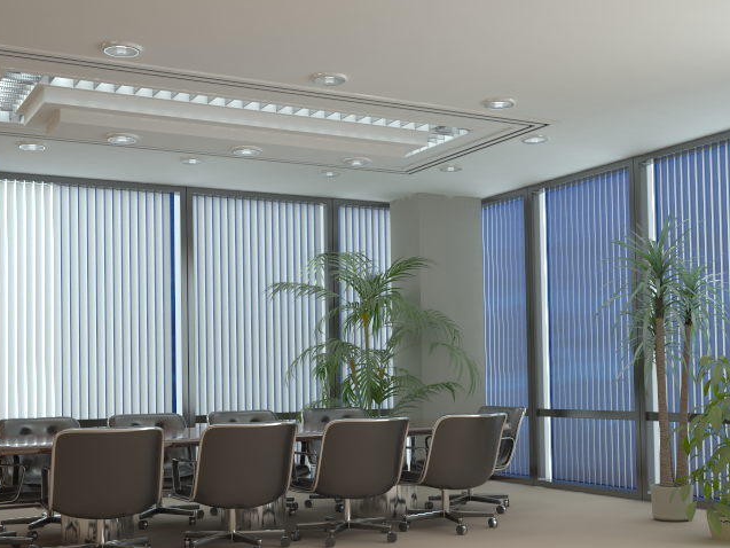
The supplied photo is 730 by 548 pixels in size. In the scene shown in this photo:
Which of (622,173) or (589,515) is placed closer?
(589,515)

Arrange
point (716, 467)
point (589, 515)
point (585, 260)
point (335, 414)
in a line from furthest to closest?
point (585, 260)
point (335, 414)
point (589, 515)
point (716, 467)

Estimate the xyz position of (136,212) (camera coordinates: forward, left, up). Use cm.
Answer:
(993, 222, 59)

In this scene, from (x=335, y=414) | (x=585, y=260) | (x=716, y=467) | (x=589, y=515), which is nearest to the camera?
(x=716, y=467)

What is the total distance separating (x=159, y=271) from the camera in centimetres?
997

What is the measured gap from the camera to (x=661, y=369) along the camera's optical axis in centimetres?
755

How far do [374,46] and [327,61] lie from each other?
0.39 metres

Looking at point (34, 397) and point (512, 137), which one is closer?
point (512, 137)

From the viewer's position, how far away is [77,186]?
9.65 metres

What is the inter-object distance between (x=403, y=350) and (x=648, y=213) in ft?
9.99

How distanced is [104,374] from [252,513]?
9.88 feet

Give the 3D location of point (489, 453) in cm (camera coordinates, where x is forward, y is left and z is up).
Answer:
(724, -90, -130)

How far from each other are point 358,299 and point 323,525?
171 inches

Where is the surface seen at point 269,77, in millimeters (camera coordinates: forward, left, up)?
(6539, 604, 1245)

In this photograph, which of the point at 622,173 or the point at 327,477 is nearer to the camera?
the point at 327,477

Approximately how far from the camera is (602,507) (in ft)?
27.4

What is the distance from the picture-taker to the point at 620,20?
560 centimetres

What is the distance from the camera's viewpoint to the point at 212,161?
8.95m

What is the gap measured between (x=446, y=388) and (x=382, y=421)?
134 inches

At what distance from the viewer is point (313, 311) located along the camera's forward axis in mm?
10737

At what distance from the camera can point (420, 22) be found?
5.59 metres

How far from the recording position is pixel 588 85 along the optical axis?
683 cm

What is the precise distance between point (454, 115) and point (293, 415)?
4.16 meters
